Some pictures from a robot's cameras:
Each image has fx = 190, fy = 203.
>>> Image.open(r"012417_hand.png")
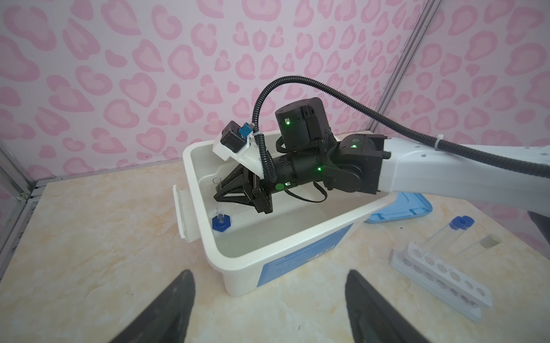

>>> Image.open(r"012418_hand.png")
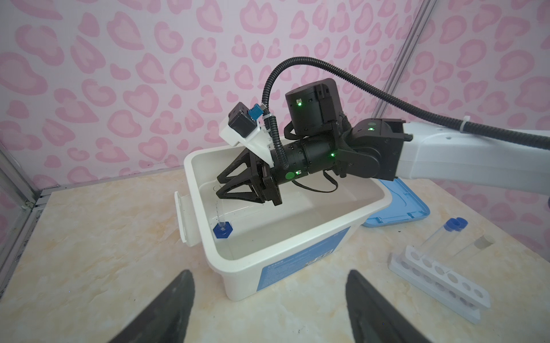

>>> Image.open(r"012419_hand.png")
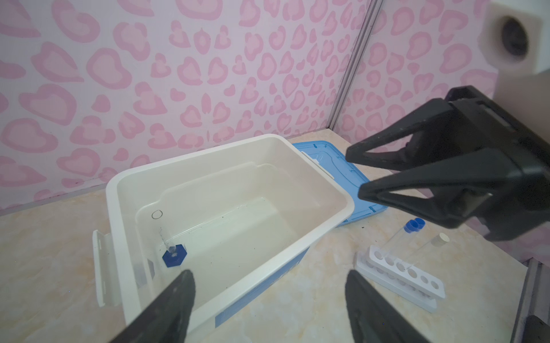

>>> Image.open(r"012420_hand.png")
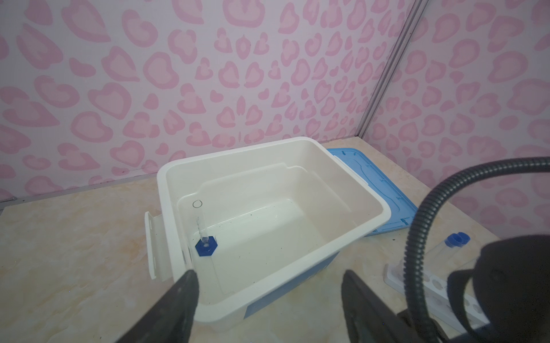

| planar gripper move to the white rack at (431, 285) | Right by 311 mm, then down by 252 mm |
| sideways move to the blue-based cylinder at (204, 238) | Left by 129 mm |
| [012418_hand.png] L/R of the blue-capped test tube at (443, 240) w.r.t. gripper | Right |
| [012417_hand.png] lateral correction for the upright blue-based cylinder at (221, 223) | Left |
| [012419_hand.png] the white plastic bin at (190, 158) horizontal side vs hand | Left |
